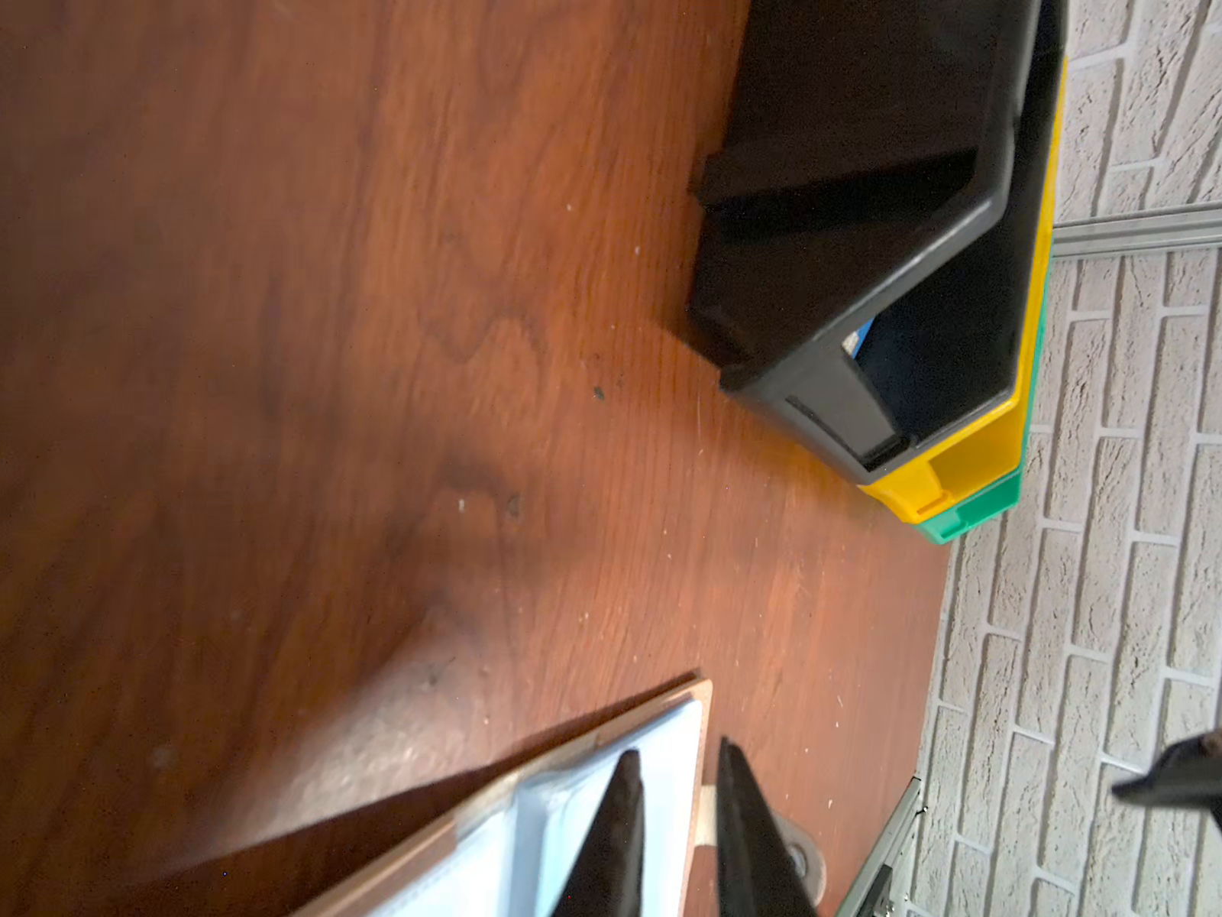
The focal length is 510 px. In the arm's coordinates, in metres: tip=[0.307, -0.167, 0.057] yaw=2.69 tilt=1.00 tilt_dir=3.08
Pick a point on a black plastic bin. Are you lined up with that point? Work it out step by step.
Black plastic bin: at (877, 173)
Spot straight below the gripper: (524, 678)
Error right in the image ~ 0.059 m
Error up in the image ~ 0.110 m
Image right, in the arm's axes = (cos(yaw), sin(yaw)) = (cos(2.69), sin(2.69)) = (-0.900, 0.436)
Image up, in the arm's axes = (-sin(yaw), cos(yaw)) = (-0.436, -0.900)
Move = error right * image right + error up * image up = 0.059 * (-0.900, 0.436) + 0.110 * (-0.436, -0.900) = (-0.101, -0.073) m
New position = tip + move = (0.307, -0.167) + (-0.101, -0.073) = (0.206, -0.240) m
Distance to move = sqrt((-0.101)**2 + (-0.073)**2) = 0.125 m
Lined up (within 0.02 m)? 0.125 >= 0.02, so no
